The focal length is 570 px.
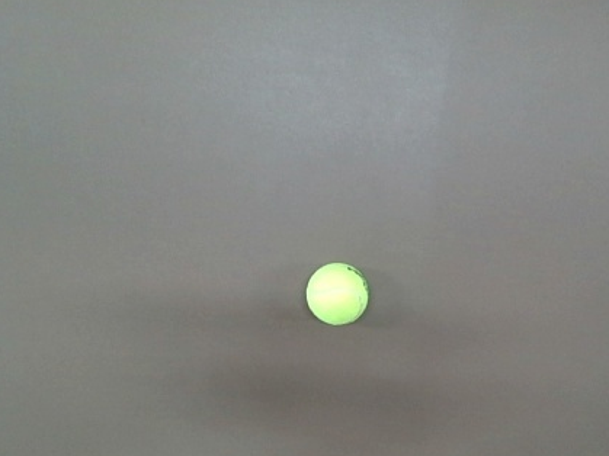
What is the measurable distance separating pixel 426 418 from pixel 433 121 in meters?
0.341

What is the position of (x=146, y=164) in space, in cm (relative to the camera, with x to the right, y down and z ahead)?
(-16.8, -6.7, 62.8)

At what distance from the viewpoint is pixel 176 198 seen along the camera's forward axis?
0.629m

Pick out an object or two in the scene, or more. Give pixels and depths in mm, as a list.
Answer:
- ball (337, 295): 581 mm

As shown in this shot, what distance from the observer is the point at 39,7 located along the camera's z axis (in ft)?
2.028

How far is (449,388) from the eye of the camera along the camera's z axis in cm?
63.2

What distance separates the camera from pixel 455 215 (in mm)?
613

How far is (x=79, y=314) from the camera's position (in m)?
0.648

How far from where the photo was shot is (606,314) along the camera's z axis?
0.613 metres

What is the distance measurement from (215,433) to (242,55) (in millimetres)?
423

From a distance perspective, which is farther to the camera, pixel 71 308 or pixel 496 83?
pixel 71 308

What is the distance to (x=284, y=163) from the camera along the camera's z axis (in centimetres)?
61.9

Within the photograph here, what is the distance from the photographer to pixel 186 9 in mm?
609

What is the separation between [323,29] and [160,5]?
0.169 meters

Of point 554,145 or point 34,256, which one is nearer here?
point 554,145

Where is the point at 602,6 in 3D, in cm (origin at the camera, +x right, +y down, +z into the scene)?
(31.5, -23.5, 58.3)

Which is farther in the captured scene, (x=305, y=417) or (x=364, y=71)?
(x=305, y=417)

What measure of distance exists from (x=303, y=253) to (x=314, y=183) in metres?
0.078
